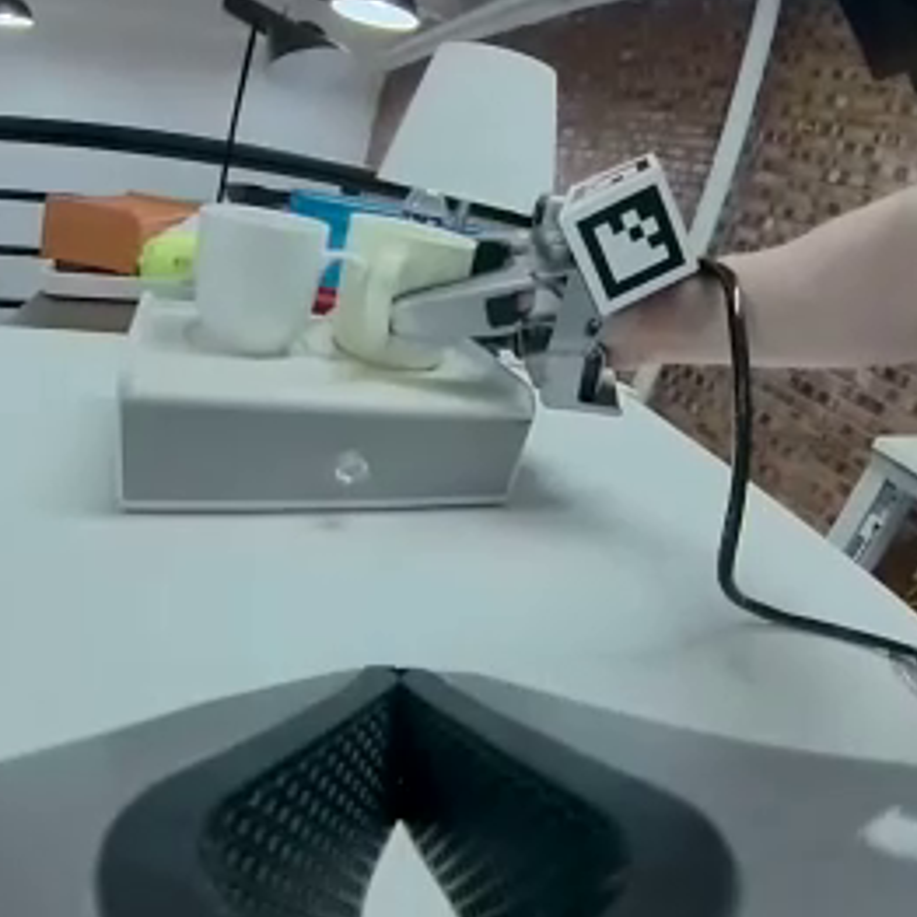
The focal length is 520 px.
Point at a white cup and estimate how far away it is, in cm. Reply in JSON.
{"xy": [260, 260], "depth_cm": 28.5}
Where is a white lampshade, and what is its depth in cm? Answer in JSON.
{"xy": [477, 134], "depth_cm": 52.0}
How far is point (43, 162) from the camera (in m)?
3.873
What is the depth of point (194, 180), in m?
4.550
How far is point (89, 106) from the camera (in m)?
4.266
